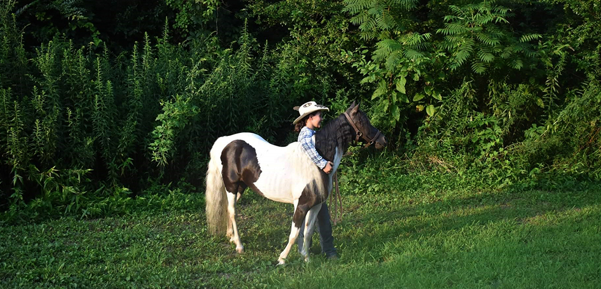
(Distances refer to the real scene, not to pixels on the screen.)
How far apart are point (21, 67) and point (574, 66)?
9378 mm

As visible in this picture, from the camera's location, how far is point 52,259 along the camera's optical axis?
18.8ft

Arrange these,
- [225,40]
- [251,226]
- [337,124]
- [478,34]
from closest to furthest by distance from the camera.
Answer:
[337,124]
[251,226]
[478,34]
[225,40]

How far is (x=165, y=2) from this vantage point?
11.1 meters

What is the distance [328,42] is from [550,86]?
4041mm

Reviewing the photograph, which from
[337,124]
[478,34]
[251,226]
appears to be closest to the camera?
[337,124]

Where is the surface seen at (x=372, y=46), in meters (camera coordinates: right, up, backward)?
(1.37, 1.86, -10.95)

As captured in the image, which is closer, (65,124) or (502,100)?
(65,124)

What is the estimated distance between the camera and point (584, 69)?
1021cm

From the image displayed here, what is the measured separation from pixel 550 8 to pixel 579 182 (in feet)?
11.1

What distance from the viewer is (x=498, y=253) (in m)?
5.89

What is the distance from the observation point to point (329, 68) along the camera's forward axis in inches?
420

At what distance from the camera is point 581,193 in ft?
29.0

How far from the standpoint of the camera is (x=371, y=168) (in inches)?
383

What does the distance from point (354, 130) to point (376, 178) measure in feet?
13.7

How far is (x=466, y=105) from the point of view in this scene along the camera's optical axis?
10.0m

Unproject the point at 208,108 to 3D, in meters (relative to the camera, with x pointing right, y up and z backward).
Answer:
(-1.45, 0.57, -9.07)

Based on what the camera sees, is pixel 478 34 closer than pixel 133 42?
Yes

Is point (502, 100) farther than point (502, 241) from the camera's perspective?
Yes

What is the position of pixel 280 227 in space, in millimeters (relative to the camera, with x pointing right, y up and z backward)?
(-256, -1048, -7304)

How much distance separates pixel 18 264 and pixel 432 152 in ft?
22.2

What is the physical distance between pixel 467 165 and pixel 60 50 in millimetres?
6886

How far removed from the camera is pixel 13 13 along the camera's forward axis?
9.21m
